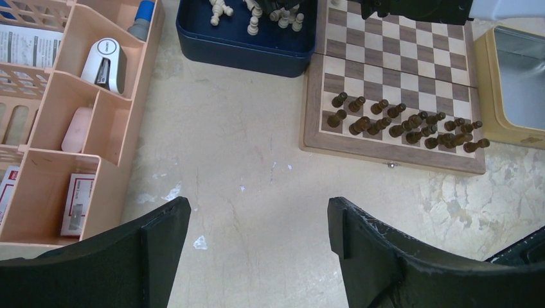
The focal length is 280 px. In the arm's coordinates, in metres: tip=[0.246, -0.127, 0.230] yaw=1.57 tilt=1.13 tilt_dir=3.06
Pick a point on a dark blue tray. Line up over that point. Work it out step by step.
Dark blue tray: at (275, 52)
Going straight down, the gripper lands at: (240, 223)
Error right in the image ≈ 0.034 m
Error up in the image ≈ 0.215 m
Image right, in the arm's axes = (cos(yaw), sin(yaw)) = (cos(1.57), sin(1.57)) = (0.001, 1.000)
Image up, in the arm's axes = (-sin(yaw), cos(yaw)) = (-1.000, 0.001)
Move = error right × image right + error up × image up = 0.034 × (0.001, 1.000) + 0.215 × (-1.000, 0.001) = (-0.215, 0.034) m
New position = tip + move = (0.246, -0.127) + (-0.215, 0.034) = (0.031, -0.093) m
Length of the move = √((-0.215)² + 0.034²) = 0.218 m
Lined up before moving (within 0.02 m)? 0.218 ≥ 0.02, so no
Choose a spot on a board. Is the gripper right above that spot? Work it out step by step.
Board: at (398, 59)
Going straight down, the gripper lands at: (240, 223)
Error right in the image ≈ 0.235 m
Error up in the image ≈ 0.254 m
Image right, in the arm's axes = (cos(yaw), sin(yaw)) = (cos(1.57), sin(1.57)) = (0.001, 1.000)
Image up, in the arm's axes = (-sin(yaw), cos(yaw)) = (-1.000, 0.001)
Move = error right × image right + error up × image up = 0.235 × (0.001, 1.000) + 0.254 × (-1.000, 0.001) = (-0.254, 0.235) m
New position = tip + move = (0.246, -0.127) + (-0.254, 0.235) = (-0.008, 0.108) m
Length of the move = √((-0.254)² + 0.235²) = 0.346 m
Lined up (within 0.02 m)? 0.346 ≥ 0.02, so no
